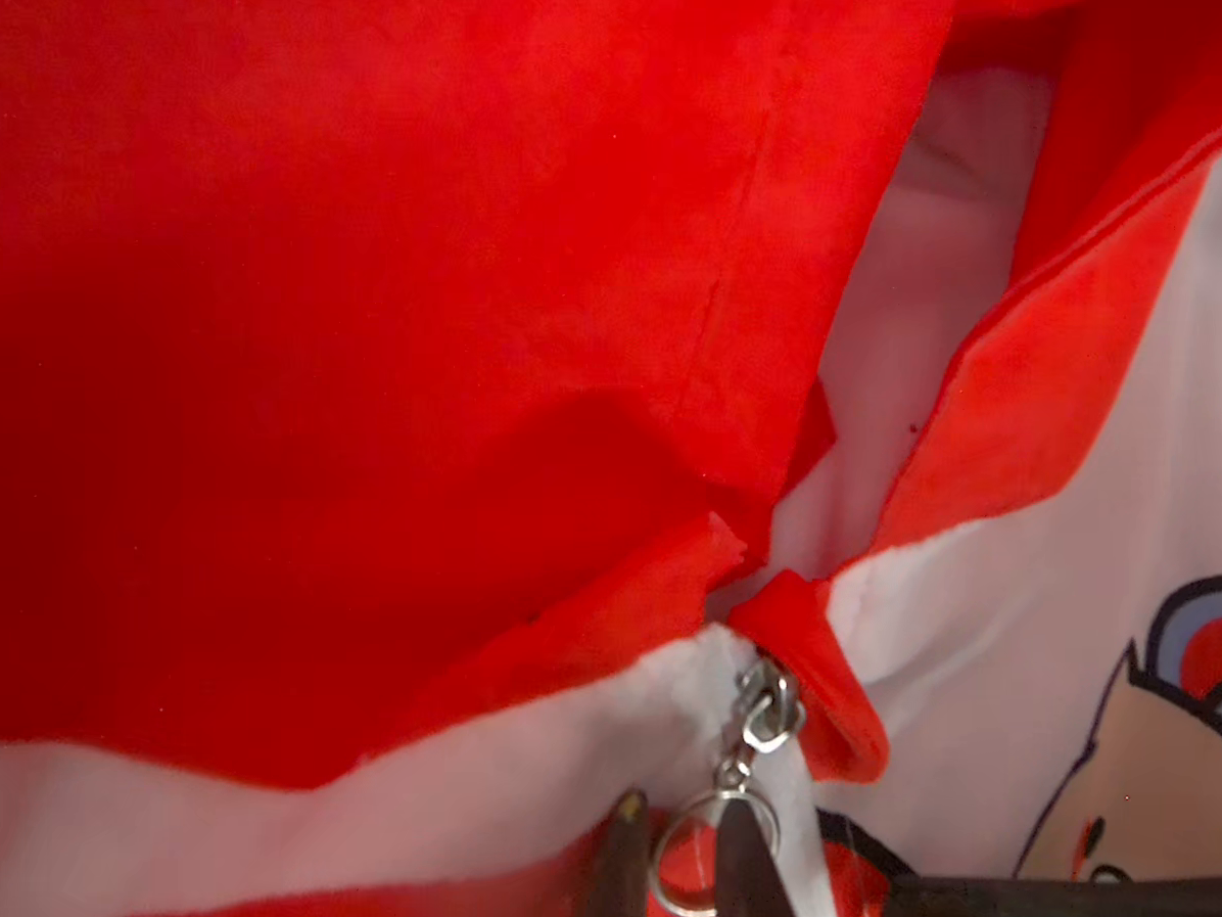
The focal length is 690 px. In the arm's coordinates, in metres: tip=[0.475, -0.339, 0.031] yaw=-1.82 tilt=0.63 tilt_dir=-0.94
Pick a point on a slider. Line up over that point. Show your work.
Slider: at (769, 721)
Where the gripper would land: (655, 814)
Error right in the picture: about 0.019 m
Error up in the picture: about 0.011 m
Picture right, in the arm's axes = (cos(yaw), sin(yaw)) = (cos(-1.82), sin(-1.82)) = (-0.247, -0.969)
Picture up, in the arm's axes = (-sin(yaw), cos(yaw)) = (0.969, -0.247)
Move = error right * picture right + error up * picture up = 0.019 * (-0.247, -0.969) + 0.011 * (0.969, -0.247) = (0.006, -0.021) m
Goal = tip + move = (0.475, -0.339) + (0.006, -0.021) = (0.481, -0.360) m
Distance to move = sqrt(0.006^2 + (-0.021)^2) = 0.022 m
Lined up to begin with (within 0.02 m)? 0.022 >= 0.02, so no
